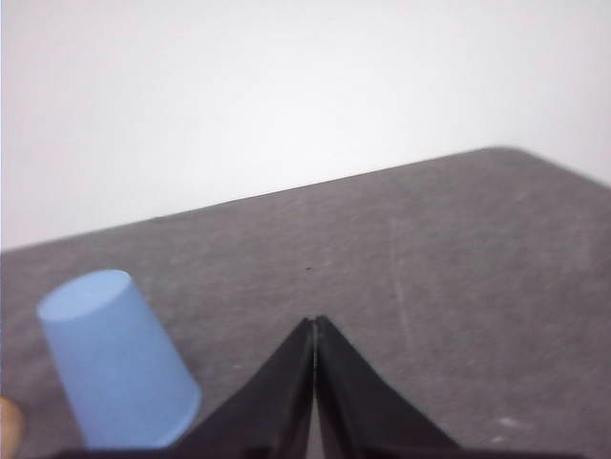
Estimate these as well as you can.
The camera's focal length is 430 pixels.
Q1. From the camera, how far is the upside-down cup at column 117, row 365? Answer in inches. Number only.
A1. 11

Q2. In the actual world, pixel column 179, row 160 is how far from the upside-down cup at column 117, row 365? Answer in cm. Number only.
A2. 48

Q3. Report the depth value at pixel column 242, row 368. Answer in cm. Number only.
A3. 35

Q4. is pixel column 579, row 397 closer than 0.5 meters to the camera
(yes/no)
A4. Yes

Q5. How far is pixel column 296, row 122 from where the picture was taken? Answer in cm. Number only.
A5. 69

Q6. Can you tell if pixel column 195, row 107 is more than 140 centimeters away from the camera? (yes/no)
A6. No

